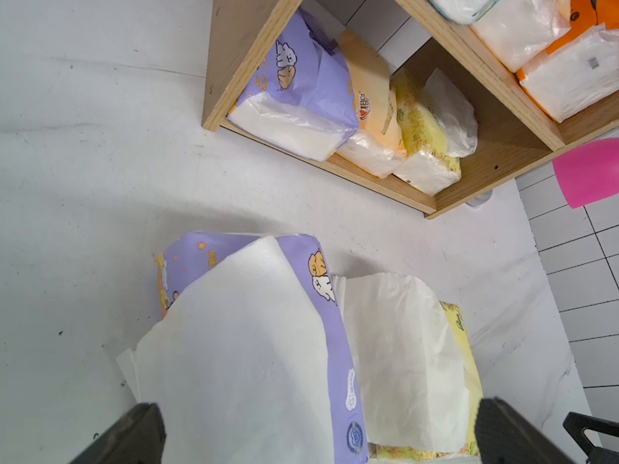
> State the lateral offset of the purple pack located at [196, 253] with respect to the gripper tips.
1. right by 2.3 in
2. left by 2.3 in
2
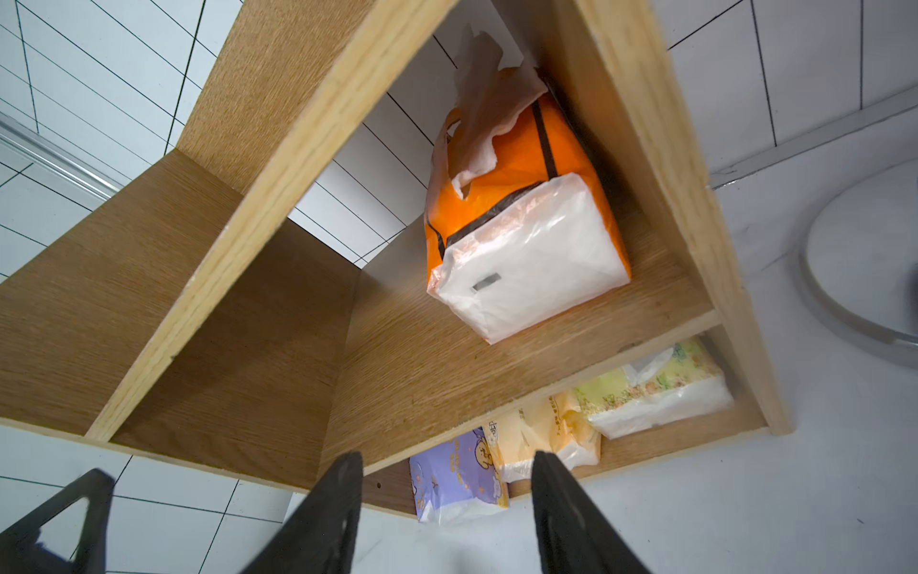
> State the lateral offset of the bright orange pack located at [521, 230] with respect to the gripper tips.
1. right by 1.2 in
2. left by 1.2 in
1
